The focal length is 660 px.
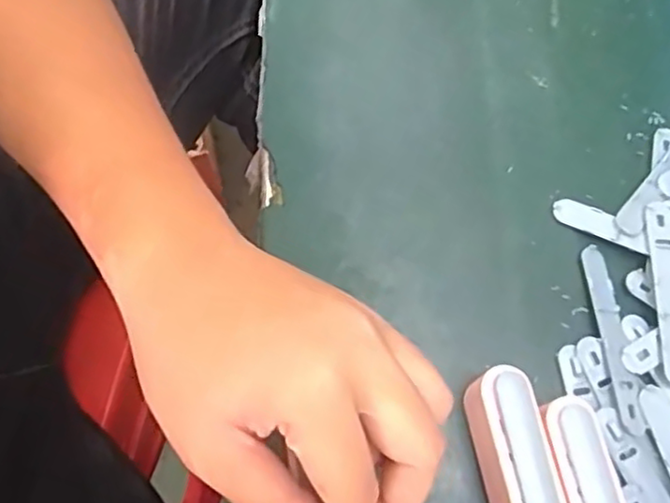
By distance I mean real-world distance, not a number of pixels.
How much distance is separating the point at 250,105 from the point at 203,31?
65 mm

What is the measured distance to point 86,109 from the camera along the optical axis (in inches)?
10.53

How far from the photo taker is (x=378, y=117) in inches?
14.69

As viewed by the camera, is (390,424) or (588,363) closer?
(390,424)

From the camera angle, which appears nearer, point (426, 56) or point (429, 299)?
point (429, 299)

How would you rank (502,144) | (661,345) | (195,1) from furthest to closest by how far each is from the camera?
1. (195,1)
2. (502,144)
3. (661,345)

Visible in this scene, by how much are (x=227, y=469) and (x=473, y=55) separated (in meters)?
0.275

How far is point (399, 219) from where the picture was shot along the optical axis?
358mm

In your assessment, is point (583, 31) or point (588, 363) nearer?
point (588, 363)

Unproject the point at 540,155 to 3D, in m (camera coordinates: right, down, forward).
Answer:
(0.117, -0.055, 0.372)

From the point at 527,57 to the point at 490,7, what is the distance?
0.042 meters

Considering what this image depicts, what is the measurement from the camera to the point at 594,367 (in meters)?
0.330

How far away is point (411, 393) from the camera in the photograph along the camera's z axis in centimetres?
24.9

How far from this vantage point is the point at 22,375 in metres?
0.420

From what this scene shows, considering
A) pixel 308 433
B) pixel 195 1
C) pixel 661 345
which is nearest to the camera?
pixel 308 433

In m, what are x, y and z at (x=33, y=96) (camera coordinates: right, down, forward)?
(-0.123, -0.063, 0.270)

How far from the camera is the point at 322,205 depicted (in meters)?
0.356

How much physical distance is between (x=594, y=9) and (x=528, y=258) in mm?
174

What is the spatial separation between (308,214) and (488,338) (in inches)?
4.50

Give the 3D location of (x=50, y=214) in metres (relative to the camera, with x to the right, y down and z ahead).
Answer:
(-0.205, -0.027, 0.481)

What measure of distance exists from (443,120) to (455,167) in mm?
30

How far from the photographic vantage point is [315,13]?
15.47 inches

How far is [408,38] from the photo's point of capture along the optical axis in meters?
0.392
